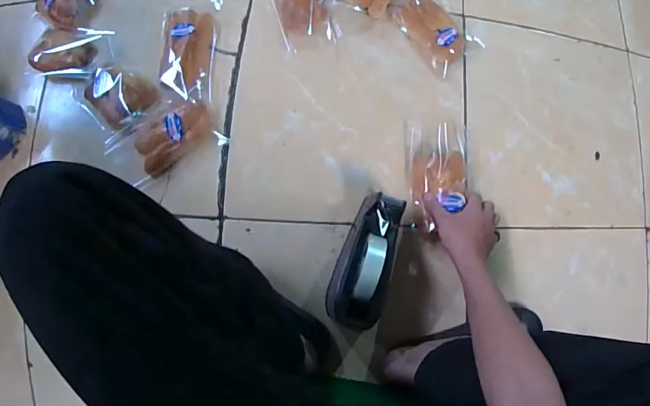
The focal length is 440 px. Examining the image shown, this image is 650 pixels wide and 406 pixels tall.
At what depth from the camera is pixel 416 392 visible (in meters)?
0.57

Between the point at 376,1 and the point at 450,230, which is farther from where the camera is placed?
the point at 376,1

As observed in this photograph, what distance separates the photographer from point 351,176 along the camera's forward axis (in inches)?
28.00

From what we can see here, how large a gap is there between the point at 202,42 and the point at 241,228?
313 millimetres

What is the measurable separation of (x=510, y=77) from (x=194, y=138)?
57.1cm

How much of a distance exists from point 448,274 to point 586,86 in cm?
47.6

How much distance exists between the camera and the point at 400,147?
721 mm

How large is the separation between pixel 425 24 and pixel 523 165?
1.019ft

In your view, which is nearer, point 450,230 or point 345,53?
point 450,230

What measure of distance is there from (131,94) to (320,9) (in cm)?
36.1

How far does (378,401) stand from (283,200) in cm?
34.1

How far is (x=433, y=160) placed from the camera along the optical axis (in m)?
0.69

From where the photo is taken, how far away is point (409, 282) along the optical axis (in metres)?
0.70

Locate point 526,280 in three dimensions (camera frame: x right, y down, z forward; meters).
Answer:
(0.344, 0.139, 0.698)

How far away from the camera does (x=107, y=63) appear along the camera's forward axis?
69.9 centimetres

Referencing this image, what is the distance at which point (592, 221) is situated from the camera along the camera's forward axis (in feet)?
2.35

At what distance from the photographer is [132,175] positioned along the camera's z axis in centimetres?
67.8

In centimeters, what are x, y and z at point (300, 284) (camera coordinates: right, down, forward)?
(-4.1, 12.6, 68.3)

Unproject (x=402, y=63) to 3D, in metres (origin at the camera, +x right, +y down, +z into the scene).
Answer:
(0.129, -0.242, 0.728)

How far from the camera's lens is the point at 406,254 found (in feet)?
2.30
